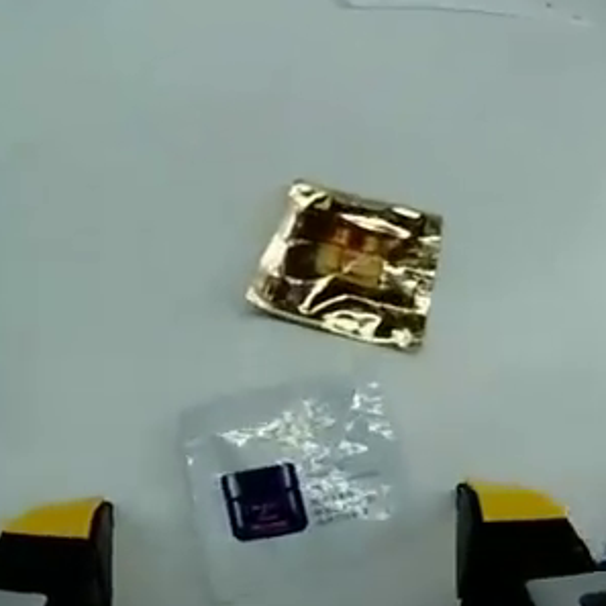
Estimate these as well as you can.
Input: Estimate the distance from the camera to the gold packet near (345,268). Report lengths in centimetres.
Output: 15.6
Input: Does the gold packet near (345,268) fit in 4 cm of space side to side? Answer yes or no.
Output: No
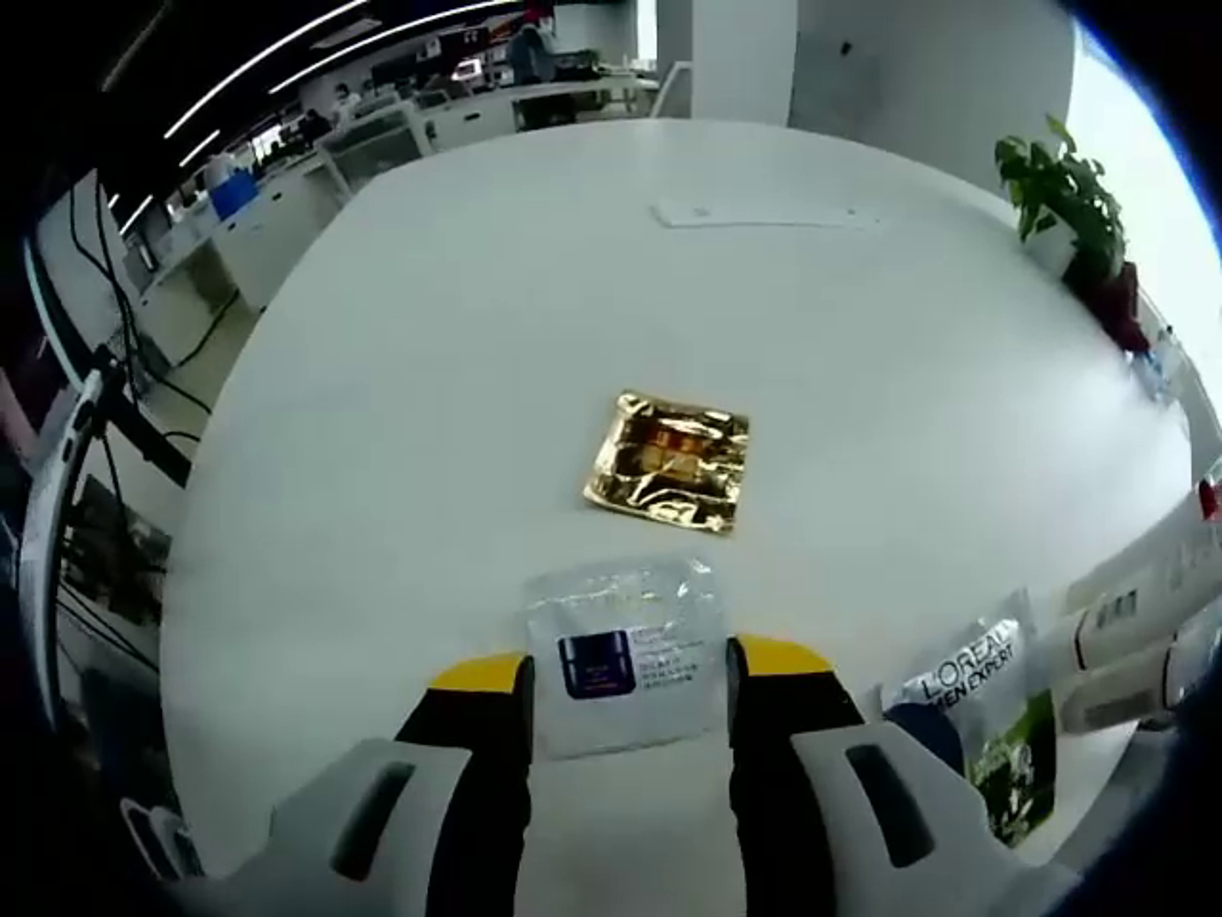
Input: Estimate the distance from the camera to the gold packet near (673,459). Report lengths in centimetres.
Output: 17.7
